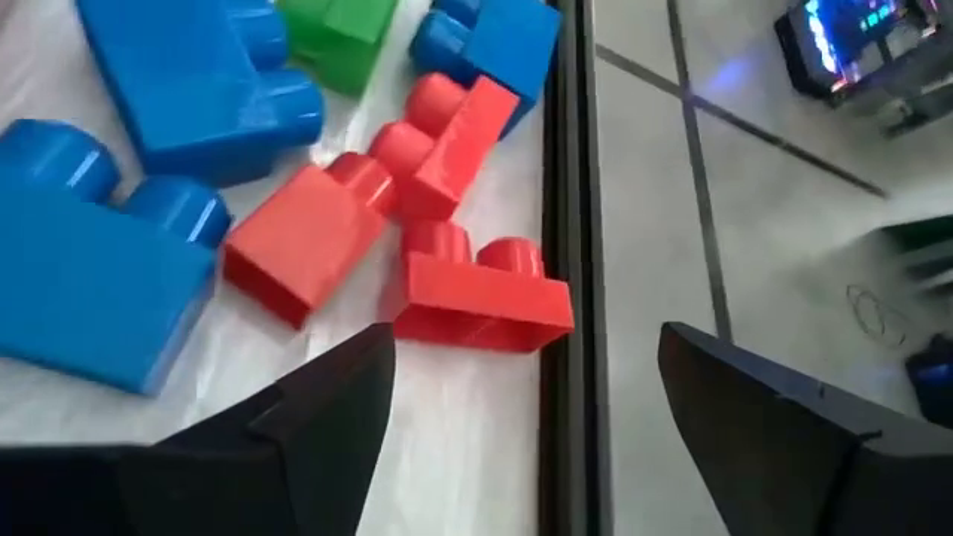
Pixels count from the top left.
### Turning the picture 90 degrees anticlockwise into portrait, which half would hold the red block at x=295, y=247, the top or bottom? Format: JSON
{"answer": "bottom"}

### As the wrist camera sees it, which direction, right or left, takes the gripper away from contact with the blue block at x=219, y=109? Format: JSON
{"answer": "right"}

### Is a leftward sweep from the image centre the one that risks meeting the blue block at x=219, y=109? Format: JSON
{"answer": "yes"}

